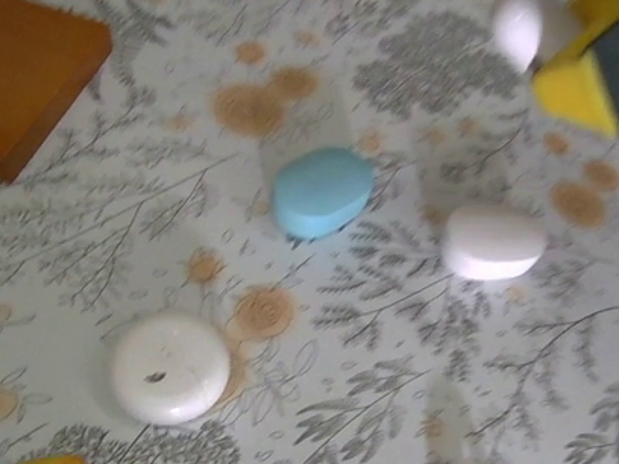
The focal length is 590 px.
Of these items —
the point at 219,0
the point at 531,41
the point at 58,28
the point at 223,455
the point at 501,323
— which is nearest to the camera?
the point at 531,41

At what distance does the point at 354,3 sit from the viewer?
1.534ft

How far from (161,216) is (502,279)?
0.189 metres

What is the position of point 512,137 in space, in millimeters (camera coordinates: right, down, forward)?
(141, -66, 403)

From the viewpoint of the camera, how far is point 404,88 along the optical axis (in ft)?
1.359

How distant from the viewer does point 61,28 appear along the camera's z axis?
14.50 inches

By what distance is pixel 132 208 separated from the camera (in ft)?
1.044

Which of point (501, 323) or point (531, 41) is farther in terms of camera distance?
point (501, 323)

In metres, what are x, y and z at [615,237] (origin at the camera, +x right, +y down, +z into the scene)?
(0.197, 0.003, 0.360)

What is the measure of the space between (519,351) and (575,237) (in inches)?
3.90

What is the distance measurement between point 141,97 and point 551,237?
26.1cm

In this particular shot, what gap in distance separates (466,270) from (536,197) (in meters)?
0.095

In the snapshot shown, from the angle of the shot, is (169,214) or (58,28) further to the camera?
(58,28)

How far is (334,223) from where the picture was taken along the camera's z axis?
314 mm

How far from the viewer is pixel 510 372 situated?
0.955 ft

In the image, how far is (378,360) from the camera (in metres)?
0.285

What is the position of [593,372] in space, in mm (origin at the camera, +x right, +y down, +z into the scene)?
(152, 75, 298)

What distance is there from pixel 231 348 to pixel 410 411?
89 millimetres

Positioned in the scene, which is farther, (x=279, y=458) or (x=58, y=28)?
(x=58, y=28)

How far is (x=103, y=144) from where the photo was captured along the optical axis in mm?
342

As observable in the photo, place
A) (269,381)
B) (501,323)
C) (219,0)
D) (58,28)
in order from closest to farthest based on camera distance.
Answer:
(269,381)
(501,323)
(58,28)
(219,0)

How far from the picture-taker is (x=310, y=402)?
26.8cm

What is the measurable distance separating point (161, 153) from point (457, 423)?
8.48 inches
